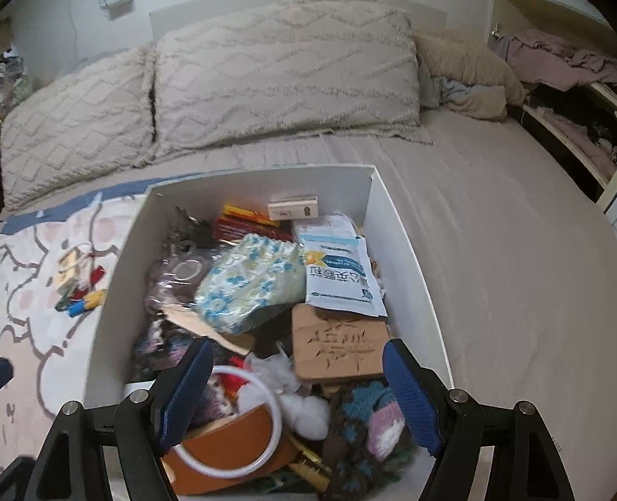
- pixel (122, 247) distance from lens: 0.205m
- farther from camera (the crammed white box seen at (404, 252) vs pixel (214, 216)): pixel (214, 216)
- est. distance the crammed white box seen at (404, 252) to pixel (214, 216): 0.220m
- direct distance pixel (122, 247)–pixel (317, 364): 0.204m
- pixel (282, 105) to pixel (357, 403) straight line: 0.565m
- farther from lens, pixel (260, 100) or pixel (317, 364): pixel (260, 100)
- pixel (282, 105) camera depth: 0.519m
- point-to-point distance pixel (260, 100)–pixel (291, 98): 0.069m
